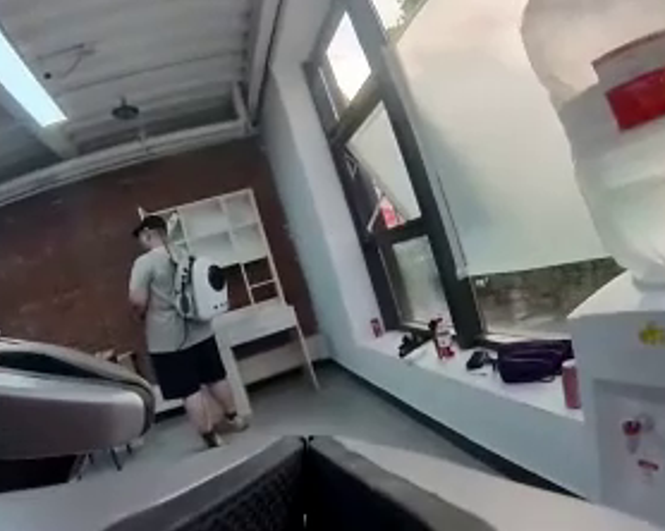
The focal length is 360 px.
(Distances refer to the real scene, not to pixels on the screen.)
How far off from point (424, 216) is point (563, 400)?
3.693 ft

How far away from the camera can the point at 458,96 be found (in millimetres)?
1493

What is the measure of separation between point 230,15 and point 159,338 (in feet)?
7.57

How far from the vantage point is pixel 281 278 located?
355.5cm

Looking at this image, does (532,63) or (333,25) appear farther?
(333,25)

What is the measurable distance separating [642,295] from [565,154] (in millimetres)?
847

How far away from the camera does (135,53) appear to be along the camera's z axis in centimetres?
221.5

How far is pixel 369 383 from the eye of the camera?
8.767ft

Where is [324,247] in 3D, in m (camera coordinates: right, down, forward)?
(-0.063, -0.139, 2.775)

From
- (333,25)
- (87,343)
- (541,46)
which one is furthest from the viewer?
(87,343)

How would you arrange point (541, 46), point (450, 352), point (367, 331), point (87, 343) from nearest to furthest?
point (541, 46)
point (450, 352)
point (367, 331)
point (87, 343)

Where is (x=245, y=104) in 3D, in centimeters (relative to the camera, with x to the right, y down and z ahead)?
(-84.5, -159.2, 331.6)

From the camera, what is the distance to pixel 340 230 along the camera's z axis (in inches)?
107.61

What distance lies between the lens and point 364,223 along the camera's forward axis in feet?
8.85

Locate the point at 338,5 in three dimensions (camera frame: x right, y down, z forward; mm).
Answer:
(58, -1687, 2061)

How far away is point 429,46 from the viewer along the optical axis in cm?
152.7

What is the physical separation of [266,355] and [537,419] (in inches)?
108.92

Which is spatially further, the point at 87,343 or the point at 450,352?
the point at 87,343

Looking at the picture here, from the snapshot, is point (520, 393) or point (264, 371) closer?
point (520, 393)

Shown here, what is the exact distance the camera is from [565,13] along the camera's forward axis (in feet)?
1.36

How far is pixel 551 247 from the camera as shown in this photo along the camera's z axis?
129.2cm

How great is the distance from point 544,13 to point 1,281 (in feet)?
14.30

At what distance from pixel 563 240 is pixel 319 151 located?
194.8 cm
